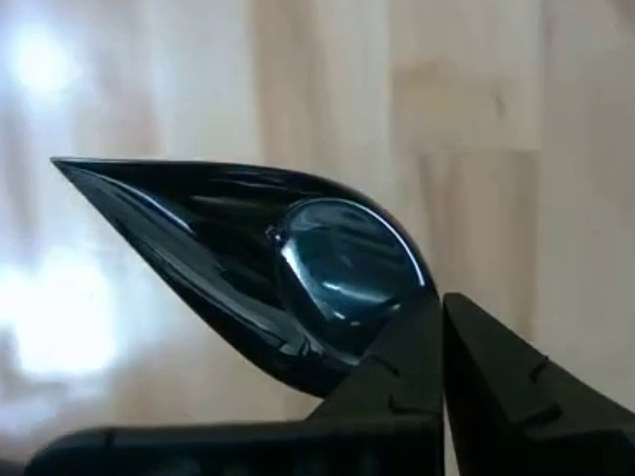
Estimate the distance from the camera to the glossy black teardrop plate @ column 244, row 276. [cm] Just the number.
13.6

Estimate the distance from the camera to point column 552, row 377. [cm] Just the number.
6.6

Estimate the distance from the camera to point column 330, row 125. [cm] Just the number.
16.9

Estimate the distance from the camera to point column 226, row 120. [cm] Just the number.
18.5

